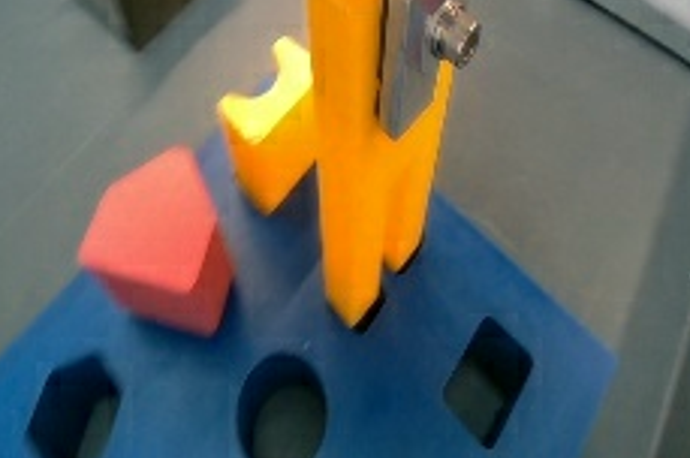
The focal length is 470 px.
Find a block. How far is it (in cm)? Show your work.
Location: (155, 239)
Endpoints: (96, 210), (228, 253)
Span in pixels = sqrt((228 - 96)**2 + (253 - 210)**2) = 139 px
True span ~ 5.8 cm
Depth = focal length * true span / span in pixels = 470 * 5.8 / 139 = 19.6 cm
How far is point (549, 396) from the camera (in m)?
0.22
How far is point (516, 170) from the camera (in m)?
0.33
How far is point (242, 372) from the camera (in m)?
0.23
